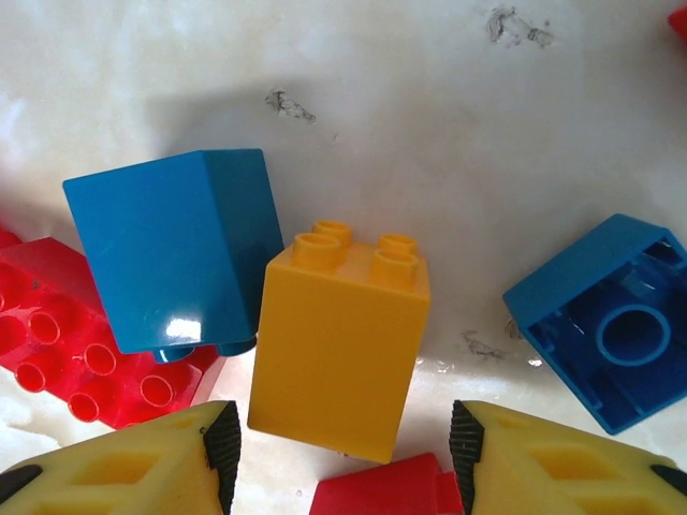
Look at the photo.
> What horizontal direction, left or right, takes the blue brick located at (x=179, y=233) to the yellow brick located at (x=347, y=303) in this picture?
Right
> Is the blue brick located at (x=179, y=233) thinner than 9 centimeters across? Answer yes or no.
Yes
